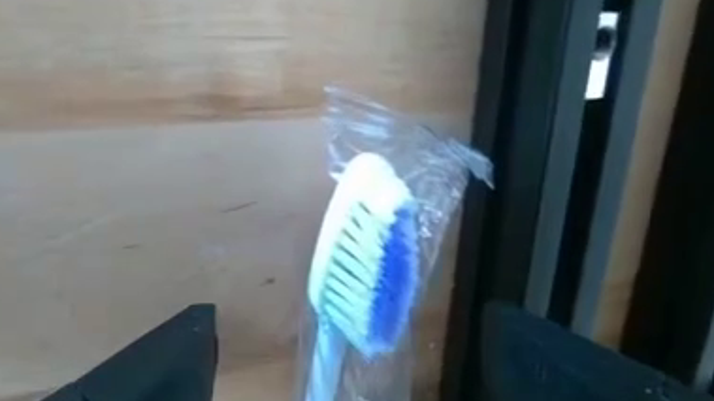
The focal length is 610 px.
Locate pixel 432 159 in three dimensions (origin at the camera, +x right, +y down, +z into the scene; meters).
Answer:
(0.013, -0.007, 0.109)

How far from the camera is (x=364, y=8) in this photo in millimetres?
95

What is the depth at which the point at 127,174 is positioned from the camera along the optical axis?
8.4cm

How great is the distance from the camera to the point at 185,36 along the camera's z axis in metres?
0.083

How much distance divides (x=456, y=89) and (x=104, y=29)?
2.30 inches

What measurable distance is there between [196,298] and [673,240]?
11.2 cm

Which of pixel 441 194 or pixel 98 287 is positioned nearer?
pixel 98 287

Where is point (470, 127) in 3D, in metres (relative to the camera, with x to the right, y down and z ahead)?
(0.020, -0.013, 0.113)

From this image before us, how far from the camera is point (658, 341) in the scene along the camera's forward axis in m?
0.154

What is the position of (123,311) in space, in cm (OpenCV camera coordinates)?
(-3.6, 1.7, 9.0)

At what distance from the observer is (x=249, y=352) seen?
0.102m

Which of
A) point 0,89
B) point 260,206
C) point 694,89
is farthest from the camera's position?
point 694,89

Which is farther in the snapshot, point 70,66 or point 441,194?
point 441,194

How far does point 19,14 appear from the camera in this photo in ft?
0.238

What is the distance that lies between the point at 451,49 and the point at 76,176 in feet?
0.207

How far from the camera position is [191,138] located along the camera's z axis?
8.7cm

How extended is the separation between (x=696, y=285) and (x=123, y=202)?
127mm

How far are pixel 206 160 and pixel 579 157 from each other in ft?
0.213

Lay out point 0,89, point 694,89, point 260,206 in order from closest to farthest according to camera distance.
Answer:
point 0,89 < point 260,206 < point 694,89

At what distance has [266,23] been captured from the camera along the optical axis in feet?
0.288

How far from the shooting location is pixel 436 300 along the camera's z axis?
0.402 feet

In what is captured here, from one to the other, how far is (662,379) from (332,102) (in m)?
0.059
